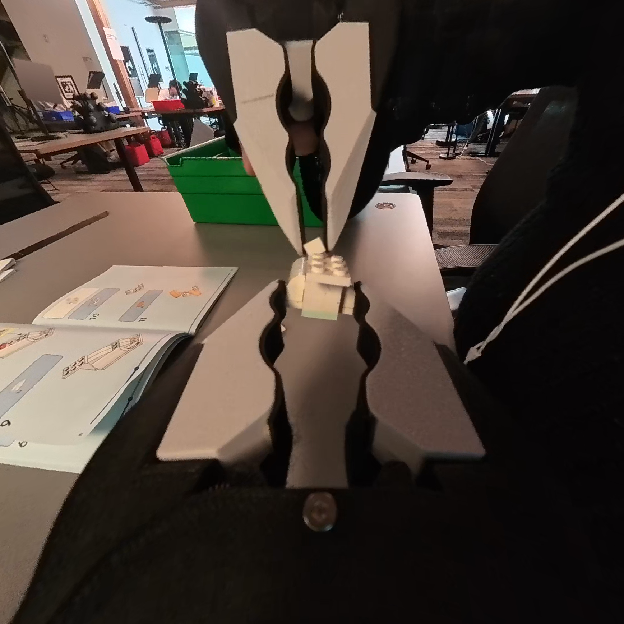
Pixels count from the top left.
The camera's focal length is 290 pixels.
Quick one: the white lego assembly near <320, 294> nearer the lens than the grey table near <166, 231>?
yes

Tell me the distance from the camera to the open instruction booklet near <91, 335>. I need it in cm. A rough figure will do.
25

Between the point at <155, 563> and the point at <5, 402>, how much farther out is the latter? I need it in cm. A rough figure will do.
15

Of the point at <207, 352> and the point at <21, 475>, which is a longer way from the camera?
point at <21, 475>

